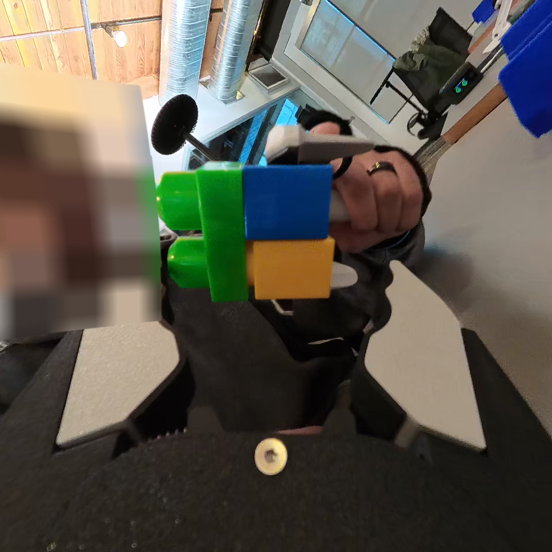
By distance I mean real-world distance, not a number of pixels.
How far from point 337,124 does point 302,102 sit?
219.33 inches

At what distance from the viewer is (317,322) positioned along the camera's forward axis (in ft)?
1.521

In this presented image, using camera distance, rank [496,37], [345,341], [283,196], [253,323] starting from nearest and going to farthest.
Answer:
[283,196], [253,323], [345,341], [496,37]

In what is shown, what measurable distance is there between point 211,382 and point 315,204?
33.6cm

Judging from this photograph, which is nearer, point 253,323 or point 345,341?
point 253,323

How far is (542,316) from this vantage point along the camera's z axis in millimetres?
169

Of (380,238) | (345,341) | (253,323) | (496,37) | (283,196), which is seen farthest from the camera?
(496,37)

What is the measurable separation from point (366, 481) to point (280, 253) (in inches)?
3.61

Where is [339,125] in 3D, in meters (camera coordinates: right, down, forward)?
(0.038, -0.092, 0.161)

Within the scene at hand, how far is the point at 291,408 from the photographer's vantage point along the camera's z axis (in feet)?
1.211

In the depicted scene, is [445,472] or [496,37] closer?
[445,472]

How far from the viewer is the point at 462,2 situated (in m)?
3.318

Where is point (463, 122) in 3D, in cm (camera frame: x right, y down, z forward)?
(40.5, -33.1, 57.2)

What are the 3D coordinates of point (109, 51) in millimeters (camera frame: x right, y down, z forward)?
(-1695, -2274, 2651)

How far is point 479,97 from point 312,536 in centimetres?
78.6

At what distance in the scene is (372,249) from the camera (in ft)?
0.933

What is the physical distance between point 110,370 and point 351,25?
5.676 m

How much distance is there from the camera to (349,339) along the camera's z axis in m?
0.485

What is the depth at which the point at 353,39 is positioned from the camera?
413.5 cm

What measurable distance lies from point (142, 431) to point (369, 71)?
18.517ft

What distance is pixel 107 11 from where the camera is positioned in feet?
7.857

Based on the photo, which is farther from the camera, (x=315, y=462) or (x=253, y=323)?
(x=253, y=323)

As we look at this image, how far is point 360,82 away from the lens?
4.464 meters
